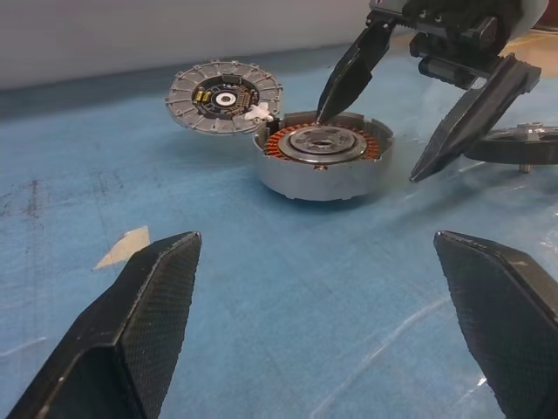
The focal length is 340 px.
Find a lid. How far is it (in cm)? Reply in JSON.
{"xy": [220, 98], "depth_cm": 27.3}
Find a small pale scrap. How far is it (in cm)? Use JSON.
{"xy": [134, 240], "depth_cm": 20.3}
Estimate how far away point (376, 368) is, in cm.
13.4
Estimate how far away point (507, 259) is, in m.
0.073
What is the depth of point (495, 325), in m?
0.074
